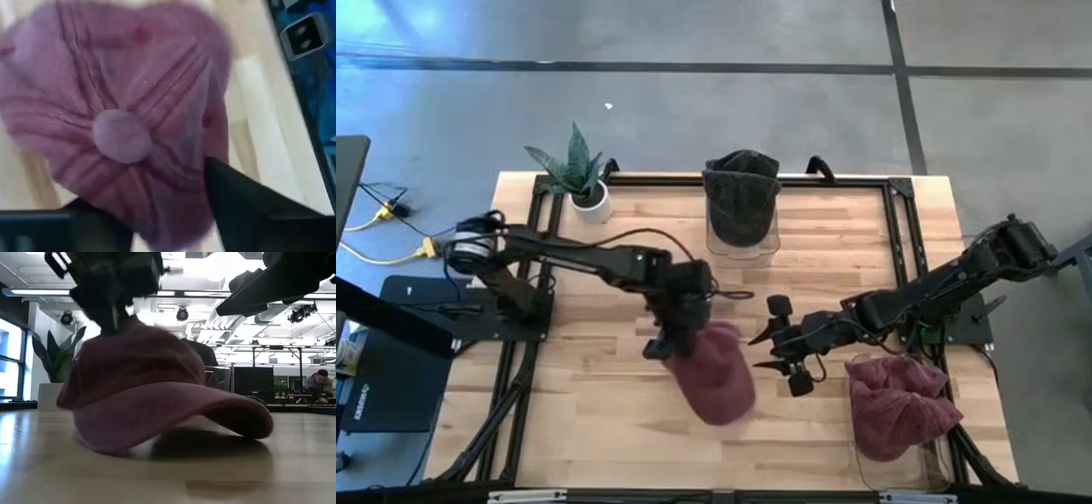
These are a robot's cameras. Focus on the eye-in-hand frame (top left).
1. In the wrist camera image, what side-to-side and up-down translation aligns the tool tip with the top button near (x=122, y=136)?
Left 24 mm / up 23 mm.
